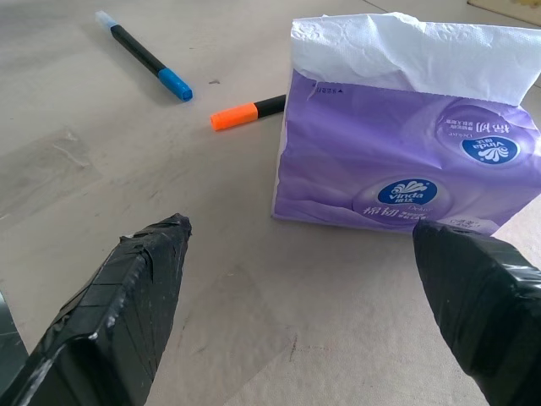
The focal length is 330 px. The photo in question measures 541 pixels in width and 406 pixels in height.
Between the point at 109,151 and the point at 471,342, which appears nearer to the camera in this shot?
the point at 471,342

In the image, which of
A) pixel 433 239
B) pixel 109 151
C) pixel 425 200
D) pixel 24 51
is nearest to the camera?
pixel 433 239

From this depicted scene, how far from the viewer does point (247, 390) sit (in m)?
0.136

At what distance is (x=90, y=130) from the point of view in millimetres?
220

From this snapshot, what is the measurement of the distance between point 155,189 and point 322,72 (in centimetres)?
11.5

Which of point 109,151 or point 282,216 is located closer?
point 282,216

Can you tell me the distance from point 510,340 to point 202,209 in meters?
0.150

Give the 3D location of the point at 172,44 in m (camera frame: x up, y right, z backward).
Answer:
(0.134, -0.079, -0.279)

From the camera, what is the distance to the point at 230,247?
17.1 cm

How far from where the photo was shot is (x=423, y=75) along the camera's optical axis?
118 millimetres

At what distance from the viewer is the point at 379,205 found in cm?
15.0

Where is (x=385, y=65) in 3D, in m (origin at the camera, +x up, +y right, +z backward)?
(0.049, 0.042, -0.117)

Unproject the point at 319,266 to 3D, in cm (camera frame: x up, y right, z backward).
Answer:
(-3.2, 2.7, -16.6)

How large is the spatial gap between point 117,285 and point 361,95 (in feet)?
0.364

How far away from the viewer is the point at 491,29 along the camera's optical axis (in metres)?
0.115

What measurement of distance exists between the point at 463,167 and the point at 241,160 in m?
0.122

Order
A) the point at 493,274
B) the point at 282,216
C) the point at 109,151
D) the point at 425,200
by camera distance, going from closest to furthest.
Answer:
the point at 493,274 < the point at 425,200 < the point at 282,216 < the point at 109,151

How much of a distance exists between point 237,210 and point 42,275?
10.3 centimetres

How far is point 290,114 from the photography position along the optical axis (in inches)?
5.22

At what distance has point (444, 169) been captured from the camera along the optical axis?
125 millimetres

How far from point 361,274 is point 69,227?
15.6 cm

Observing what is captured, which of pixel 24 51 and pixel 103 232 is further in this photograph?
pixel 24 51

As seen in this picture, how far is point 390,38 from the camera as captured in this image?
0.113 metres
